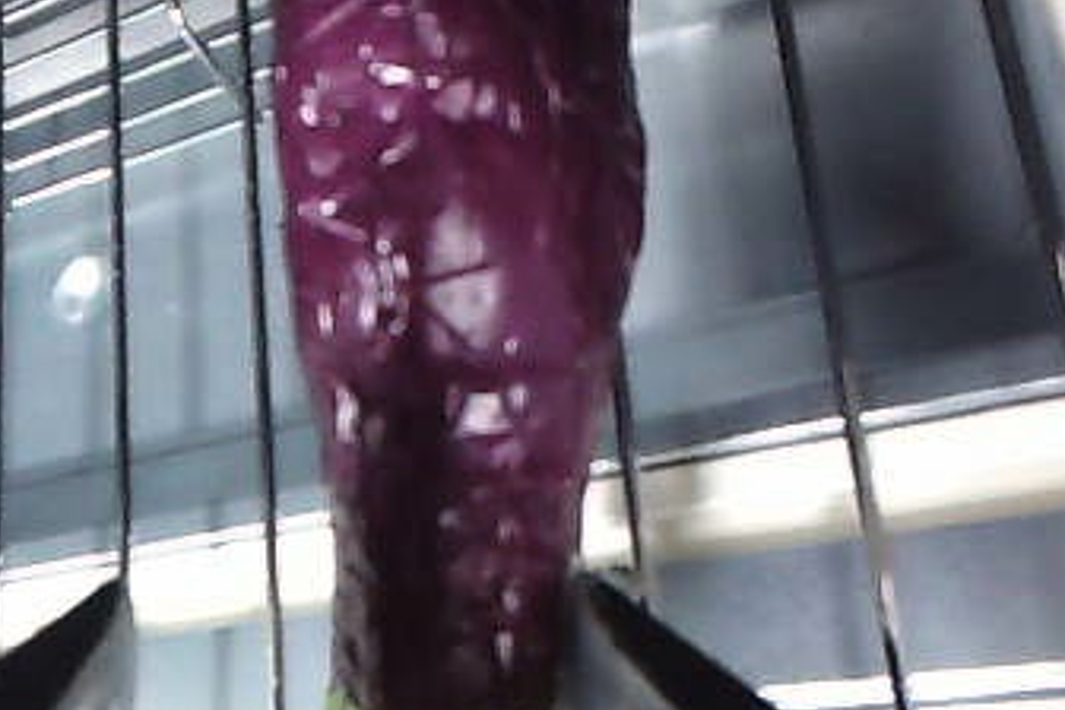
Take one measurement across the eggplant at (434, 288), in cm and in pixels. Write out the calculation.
Actual span: about 2.7 cm
Edges: (293, 294), (632, 281)
Span in the image = sqrt((632 - 293)^2 + (294 - 281)^2) = 339 px
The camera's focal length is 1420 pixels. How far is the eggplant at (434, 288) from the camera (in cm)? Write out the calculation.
Distance = focal length * actual span / span in the image = 1420 * 2.7 / 339 = 11.3 cm
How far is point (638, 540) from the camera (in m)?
0.180
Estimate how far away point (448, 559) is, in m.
0.113
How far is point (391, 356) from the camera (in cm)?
11.0
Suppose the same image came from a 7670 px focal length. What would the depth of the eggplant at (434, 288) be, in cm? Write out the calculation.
Distance = focal length * actual span / span in the image = 7670 * 2.7 / 339 = 61.1 cm
